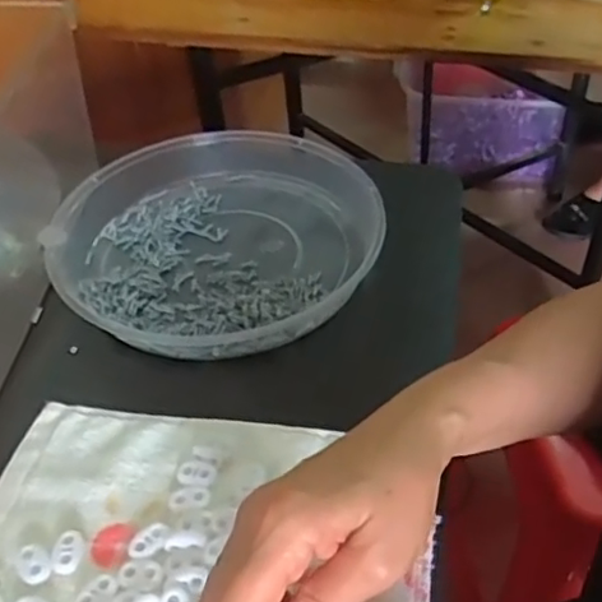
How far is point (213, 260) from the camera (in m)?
0.516
